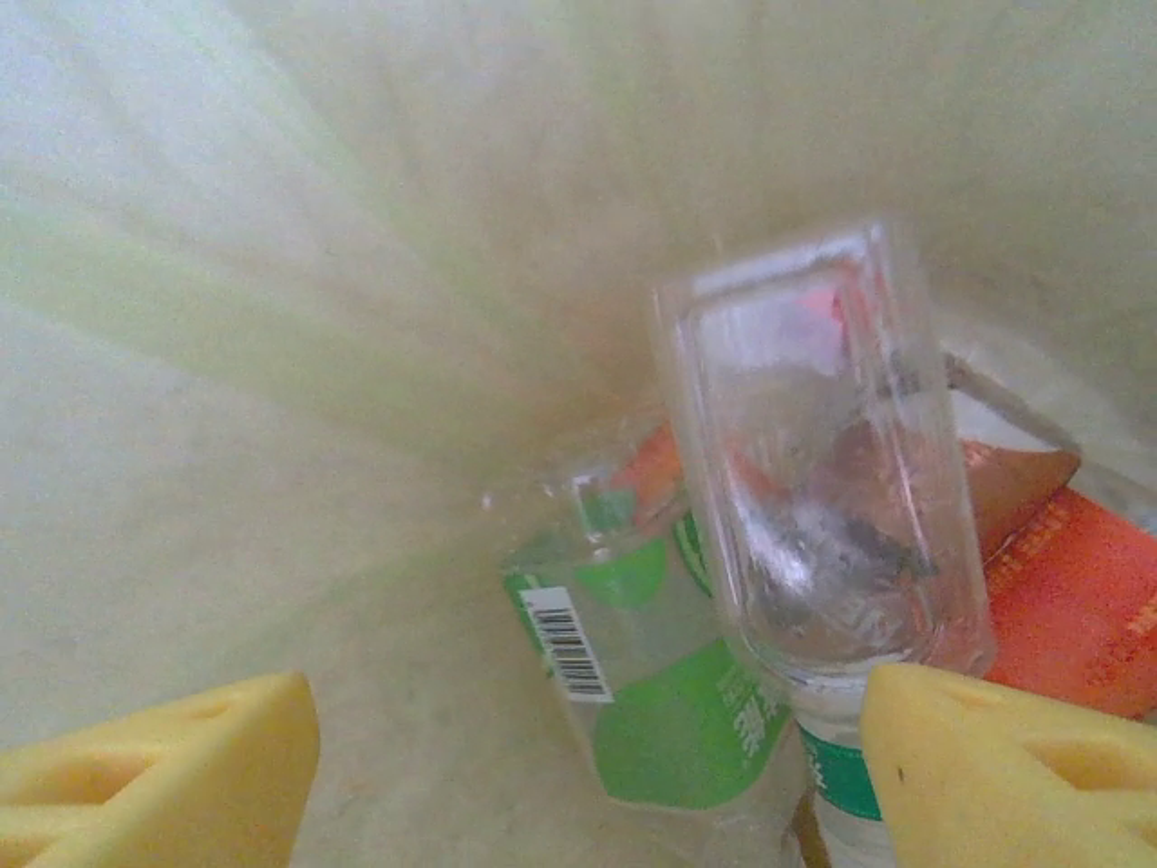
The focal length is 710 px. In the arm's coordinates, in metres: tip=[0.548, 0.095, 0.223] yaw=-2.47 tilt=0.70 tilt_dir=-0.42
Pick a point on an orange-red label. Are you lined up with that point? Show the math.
Orange-red label: at (1067, 588)
Where the gripper would land if lowered straight down: (717, 630)
Error right in the image ≈ 0.087 m
Error up in the image ≈ 0.008 m
Image right, in the arm's axes = (cos(yaw), sin(yaw)) = (cos(-2.47), sin(-2.47)) = (-0.783, -0.622)
Image up, in the arm's axes = (-sin(yaw), cos(yaw)) = (0.622, -0.783)
Move = error right * image right + error up * image up = 0.087 * (-0.783, -0.622) + 0.008 * (0.622, -0.783) = (-0.063, -0.060) m
Goal = tip + move = (0.548, 0.095) + (-0.063, -0.060) = (0.485, 0.035) m
Length of the move = sqrt((-0.063)^2 + (-0.060)^2) = 0.087 m
Lined up (within 0.02 m)? 0.087 >= 0.02, so no
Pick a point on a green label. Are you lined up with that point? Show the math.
Green label: at (633, 679)
Where the gripper would land if lowered straight down: (717, 630)
Error right in the image ≈ -0.021 m
Error up in the image ≈ -0.012 m
Image right, in the arm's axes = (cos(yaw), sin(yaw)) = (cos(-2.47), sin(-2.47)) = (-0.783, -0.622)
Image up, in the arm's axes = (-sin(yaw), cos(yaw)) = (0.622, -0.783)
Move = error right * image right + error up * image up = -0.021 * (-0.783, -0.622) + (-0.012) * (0.622, -0.783) = (0.009, 0.022) m
Goal = tip + move = (0.548, 0.095) + (0.009, 0.022) = (0.557, 0.117) m
Length of the move = sqrt(0.009^2 + 0.022^2) = 0.024 m
Lined up (within 0.02 m)? 0.024 >= 0.02, so no
